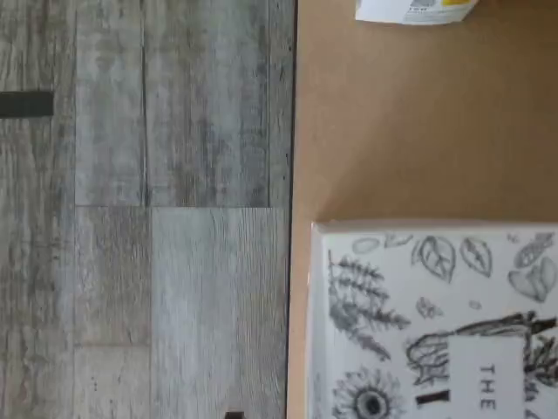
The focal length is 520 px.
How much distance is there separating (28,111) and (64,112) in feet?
0.085

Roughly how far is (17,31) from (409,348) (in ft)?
1.217

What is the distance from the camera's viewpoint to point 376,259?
0.110 metres

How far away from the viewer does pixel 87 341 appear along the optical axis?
1.204ft

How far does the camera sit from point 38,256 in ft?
1.207

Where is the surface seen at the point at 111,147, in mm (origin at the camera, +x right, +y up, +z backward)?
(-122, 50, -367)

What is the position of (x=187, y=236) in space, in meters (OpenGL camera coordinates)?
(-0.069, -0.012, -0.367)

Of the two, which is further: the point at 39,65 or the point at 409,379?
the point at 39,65

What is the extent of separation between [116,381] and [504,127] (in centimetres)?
29.7

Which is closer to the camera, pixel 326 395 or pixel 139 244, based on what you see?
pixel 326 395

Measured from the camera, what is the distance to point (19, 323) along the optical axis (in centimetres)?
36.8

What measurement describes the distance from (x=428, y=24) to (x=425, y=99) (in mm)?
39

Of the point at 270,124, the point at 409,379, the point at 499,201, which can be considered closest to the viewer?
the point at 409,379

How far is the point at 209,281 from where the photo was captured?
0.367 meters

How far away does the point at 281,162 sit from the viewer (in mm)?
366

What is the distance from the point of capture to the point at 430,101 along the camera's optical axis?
290 millimetres

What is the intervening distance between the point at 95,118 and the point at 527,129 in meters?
0.276

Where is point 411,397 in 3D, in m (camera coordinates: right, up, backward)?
(0.025, -0.036, -0.107)

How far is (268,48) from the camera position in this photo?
36.6cm

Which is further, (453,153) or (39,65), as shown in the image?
(39,65)

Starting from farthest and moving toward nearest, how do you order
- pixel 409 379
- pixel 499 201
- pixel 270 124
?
pixel 270 124 → pixel 499 201 → pixel 409 379

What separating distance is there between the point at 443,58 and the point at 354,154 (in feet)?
0.233

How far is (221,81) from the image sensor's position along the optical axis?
14.42 inches
